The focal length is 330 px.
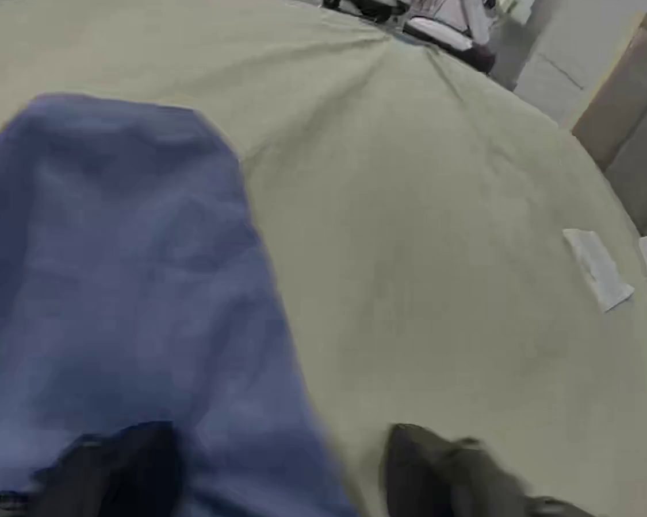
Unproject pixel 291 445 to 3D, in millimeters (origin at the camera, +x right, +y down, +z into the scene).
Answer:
(-9, 57, 89)

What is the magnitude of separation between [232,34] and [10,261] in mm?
292

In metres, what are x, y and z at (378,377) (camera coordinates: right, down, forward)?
(0.021, 0.043, 0.114)

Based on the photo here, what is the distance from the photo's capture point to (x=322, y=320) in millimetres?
120

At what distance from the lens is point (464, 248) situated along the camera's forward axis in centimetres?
17.4

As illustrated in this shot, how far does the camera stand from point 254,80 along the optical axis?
8.46 inches

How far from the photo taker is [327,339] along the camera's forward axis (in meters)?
0.116

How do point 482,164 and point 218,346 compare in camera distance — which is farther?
point 482,164

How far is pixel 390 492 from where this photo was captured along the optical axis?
3.39 inches

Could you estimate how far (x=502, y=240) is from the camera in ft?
0.635

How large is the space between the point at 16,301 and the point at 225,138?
12.7cm

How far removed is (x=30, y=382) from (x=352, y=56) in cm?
37.9

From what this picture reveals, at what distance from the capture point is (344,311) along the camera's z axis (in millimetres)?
125

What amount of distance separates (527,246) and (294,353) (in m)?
0.184

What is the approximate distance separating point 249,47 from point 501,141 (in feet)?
0.873

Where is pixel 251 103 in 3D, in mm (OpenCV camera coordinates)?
(-44, -101, 193)

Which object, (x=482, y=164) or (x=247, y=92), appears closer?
(x=247, y=92)

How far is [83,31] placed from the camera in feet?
0.721

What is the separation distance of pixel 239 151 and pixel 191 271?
0.254 feet

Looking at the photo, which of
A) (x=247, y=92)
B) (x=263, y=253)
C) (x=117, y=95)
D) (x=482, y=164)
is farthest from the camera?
(x=482, y=164)

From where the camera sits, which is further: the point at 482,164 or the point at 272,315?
the point at 482,164

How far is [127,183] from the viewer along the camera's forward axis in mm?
121

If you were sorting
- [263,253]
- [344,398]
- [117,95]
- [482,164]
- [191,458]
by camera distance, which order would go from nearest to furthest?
[191,458]
[344,398]
[263,253]
[117,95]
[482,164]
